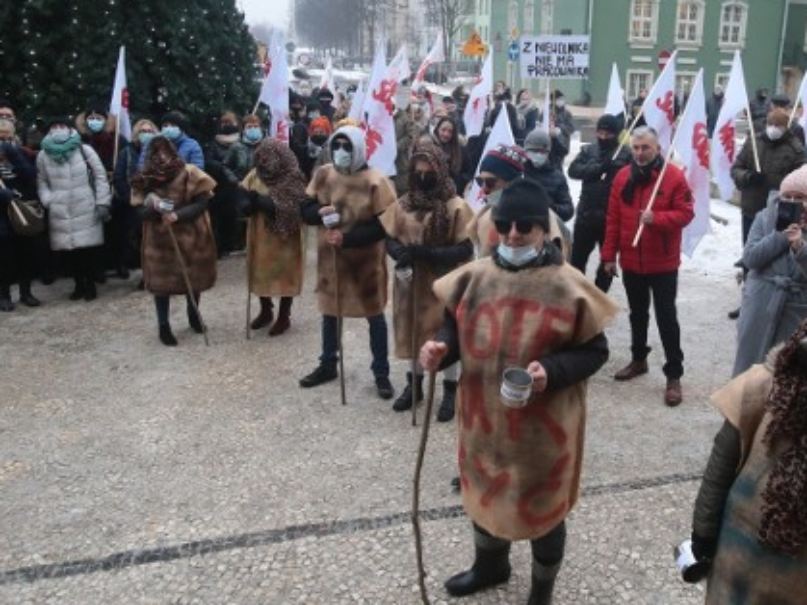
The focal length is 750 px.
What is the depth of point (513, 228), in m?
3.01
